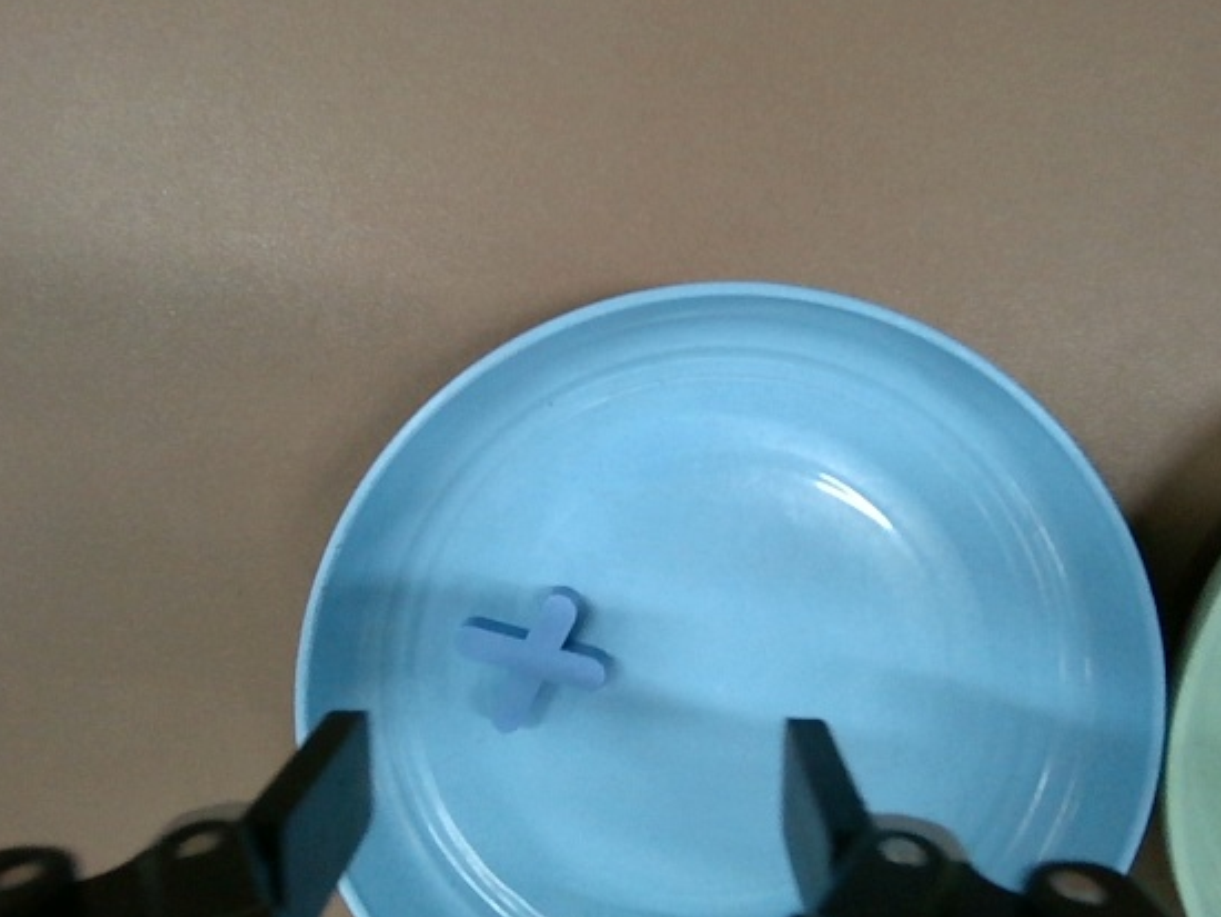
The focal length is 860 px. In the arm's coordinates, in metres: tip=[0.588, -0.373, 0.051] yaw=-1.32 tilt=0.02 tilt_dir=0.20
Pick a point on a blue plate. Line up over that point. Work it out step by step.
Blue plate: at (704, 514)
Where the gripper would land: (588, 687)
Gap right in the image ~ 0.029 m
Gap up in the image ~ 0.041 m
Image right, in the arm's axes = (cos(yaw), sin(yaw)) = (cos(-1.32), sin(-1.32)) = (0.248, -0.969)
Image up, in the arm's axes = (-sin(yaw), cos(yaw)) = (0.969, 0.248)
Move = gap right * image right + gap up * image up = 0.029 * (0.248, -0.969) + 0.041 * (0.969, 0.248) = (0.047, -0.018) m
Goal = tip + move = (0.588, -0.373) + (0.047, -0.018) = (0.635, -0.391) m
Length of the move = sqrt(0.047**2 + (-0.018)**2) = 0.050 m
Lined up already (within 0.02 m)? 0.050 >= 0.02, so no
